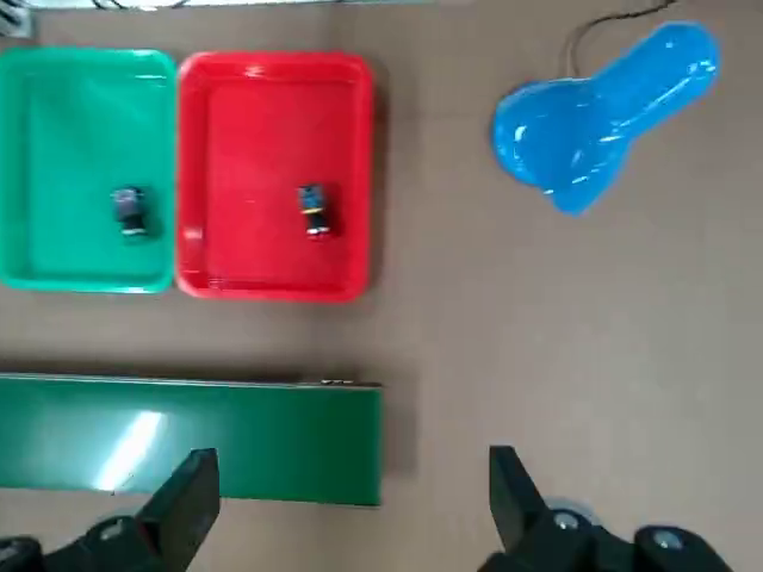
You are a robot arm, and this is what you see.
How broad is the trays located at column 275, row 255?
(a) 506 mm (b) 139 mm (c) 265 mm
(c) 265 mm
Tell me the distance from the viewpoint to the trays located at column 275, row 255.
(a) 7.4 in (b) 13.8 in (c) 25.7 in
(c) 25.7 in
